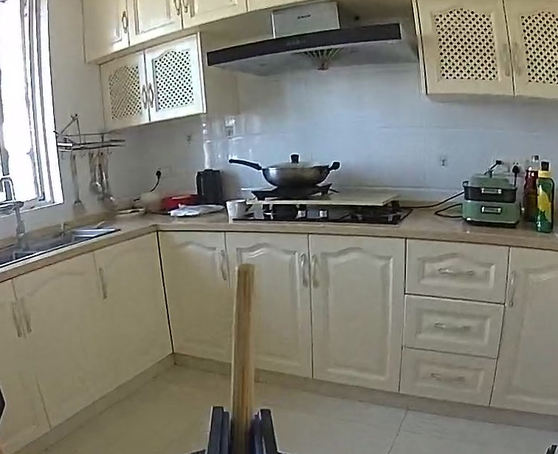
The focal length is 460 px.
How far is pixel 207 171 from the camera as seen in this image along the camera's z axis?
2559mm

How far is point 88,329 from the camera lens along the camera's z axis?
179.5cm

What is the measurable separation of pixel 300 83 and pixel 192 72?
1.821 ft

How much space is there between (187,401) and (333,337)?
0.735 m

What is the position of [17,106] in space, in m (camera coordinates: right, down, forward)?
(-1.391, -0.721, 2.144)

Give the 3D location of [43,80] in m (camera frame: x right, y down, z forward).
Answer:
(-1.269, -0.866, 2.210)

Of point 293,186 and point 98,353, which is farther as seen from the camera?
point 293,186

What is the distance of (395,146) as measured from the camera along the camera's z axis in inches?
85.18

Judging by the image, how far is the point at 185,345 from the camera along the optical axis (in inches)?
89.91

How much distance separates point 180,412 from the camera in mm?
1843

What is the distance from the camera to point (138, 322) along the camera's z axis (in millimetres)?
2073

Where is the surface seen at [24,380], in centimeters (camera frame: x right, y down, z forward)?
(-96.8, 55.6, 146.9)

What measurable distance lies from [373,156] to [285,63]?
616 mm

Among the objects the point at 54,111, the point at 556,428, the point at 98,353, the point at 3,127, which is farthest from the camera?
the point at 54,111

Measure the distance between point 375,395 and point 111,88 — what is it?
87.01 inches

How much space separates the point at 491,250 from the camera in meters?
1.541

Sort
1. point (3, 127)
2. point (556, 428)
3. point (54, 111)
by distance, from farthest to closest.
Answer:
point (54, 111), point (3, 127), point (556, 428)

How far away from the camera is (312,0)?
5.964ft

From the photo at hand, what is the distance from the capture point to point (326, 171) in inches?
82.01

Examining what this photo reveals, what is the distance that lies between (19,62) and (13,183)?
27.80 inches

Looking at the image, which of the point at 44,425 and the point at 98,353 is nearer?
the point at 44,425

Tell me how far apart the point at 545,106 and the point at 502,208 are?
62.7 cm

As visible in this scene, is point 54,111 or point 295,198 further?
point 54,111
